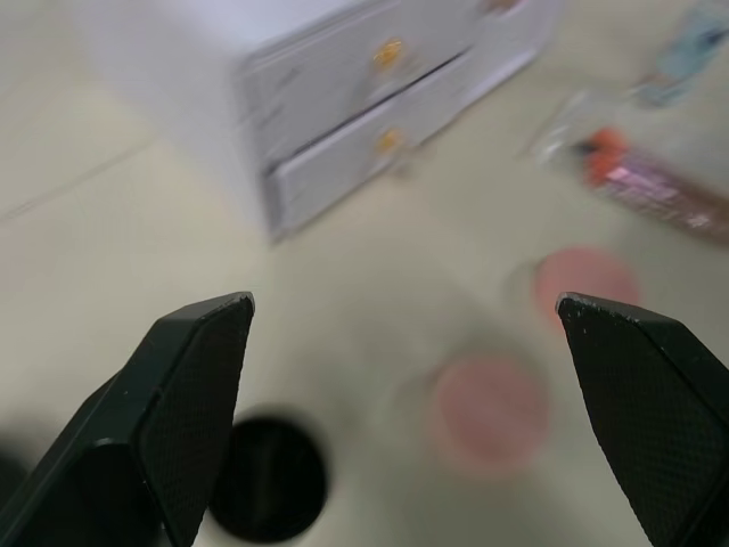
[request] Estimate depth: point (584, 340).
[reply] around 0.090 m
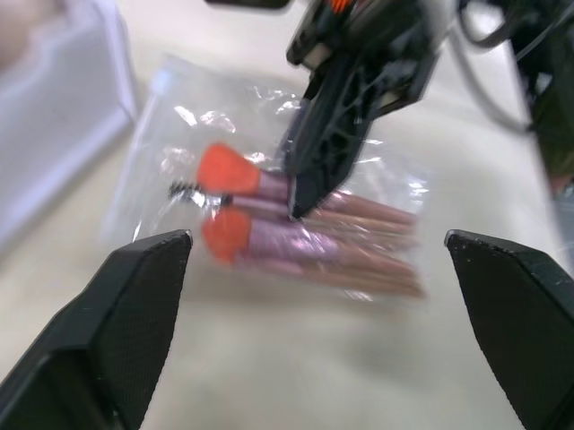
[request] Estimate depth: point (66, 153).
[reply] around 0.171 m
